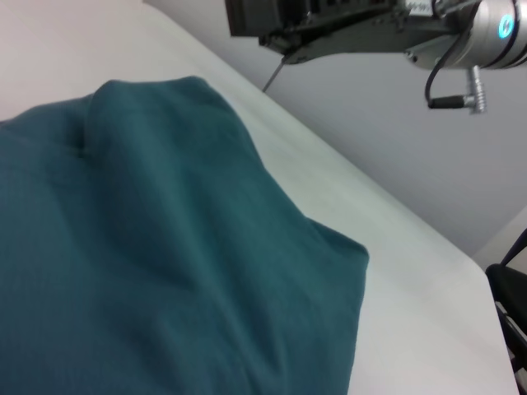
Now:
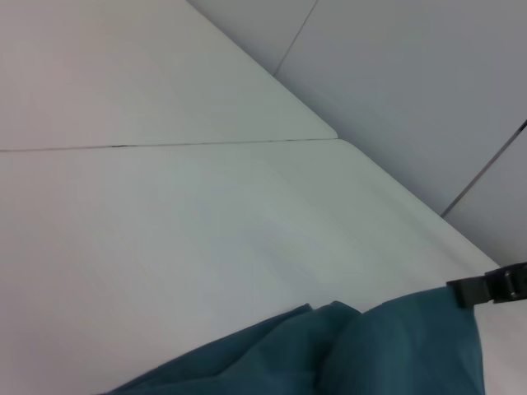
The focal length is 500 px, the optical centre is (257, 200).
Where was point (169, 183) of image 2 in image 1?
out of view
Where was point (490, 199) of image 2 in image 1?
[308, 68]
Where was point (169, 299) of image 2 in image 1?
out of view
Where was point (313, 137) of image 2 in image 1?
out of view
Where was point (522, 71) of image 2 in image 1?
out of view
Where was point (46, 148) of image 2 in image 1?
out of view
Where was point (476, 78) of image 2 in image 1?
out of view
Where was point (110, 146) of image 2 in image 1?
out of view
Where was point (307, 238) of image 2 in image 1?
[80, 83]
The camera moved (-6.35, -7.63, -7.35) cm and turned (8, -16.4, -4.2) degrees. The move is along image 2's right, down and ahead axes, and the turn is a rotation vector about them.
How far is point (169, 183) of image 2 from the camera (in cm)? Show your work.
Match in image 1: out of view, so can't triangulate
Depth ≈ 44.2 cm
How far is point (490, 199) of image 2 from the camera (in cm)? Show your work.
Match in image 1: (308, 68)
Lens distortion: small
Without the rotation = (308, 68) rotated by (-8, 16.4, 4.2) degrees = (466, 143)
Shift in y = 143 - 199 = -56 px
Pixels from centre = 143 - 200 = -57 px
Depth = (focal length * move down - pixels from centre * move ahead) / shift = (500 * (-7.63) - (-57) * (-7.35)) / (-56) = (-3815 - 418.95) / (-56) = -4233.95 / (-56) = 75.6 cm
